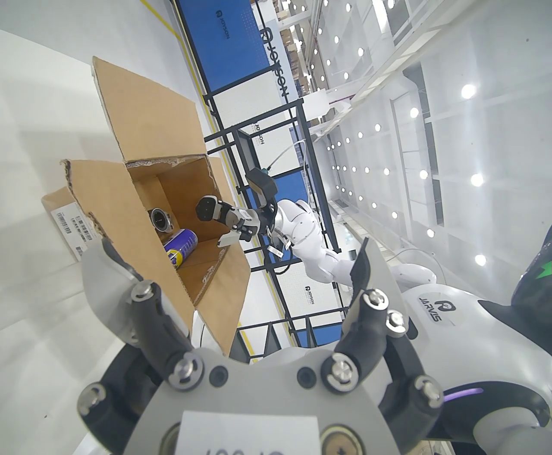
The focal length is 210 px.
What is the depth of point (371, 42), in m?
3.81
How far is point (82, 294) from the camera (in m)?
0.31
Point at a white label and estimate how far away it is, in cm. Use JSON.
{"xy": [205, 433], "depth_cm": 4.5}
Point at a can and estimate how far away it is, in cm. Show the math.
Location: (181, 245)
Opposite edges: (171, 238), (189, 254)
Span in the image = √((189 - 171)² + (254 - 238)²) = 24 px
True span ≈ 5.8 cm
Depth = focal length × true span / span in the image = 210 × 5.8 / 24 = 50.8 cm
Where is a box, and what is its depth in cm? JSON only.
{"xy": [160, 128], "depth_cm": 33.5}
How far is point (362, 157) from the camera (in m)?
5.73
